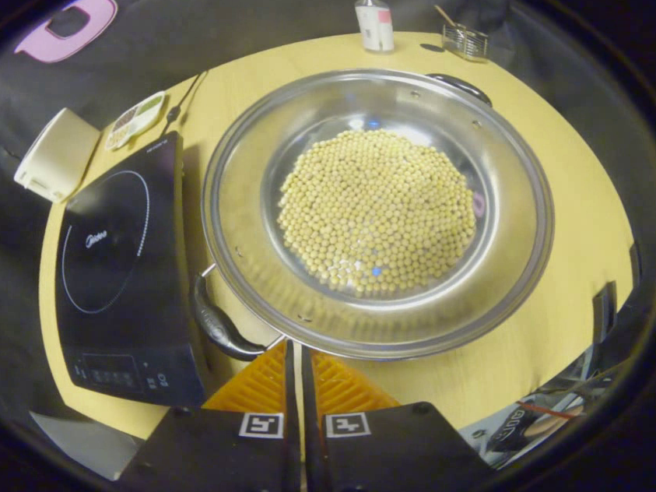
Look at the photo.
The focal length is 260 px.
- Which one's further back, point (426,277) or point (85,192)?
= point (85,192)
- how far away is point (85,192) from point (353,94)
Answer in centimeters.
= 44.2
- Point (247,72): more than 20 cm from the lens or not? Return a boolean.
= true
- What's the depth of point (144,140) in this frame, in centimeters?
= 34.3
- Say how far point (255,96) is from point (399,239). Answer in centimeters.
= 34.2
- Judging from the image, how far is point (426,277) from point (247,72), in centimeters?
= 51.7
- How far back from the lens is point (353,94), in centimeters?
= 23.0
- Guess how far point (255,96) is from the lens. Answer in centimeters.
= 33.0
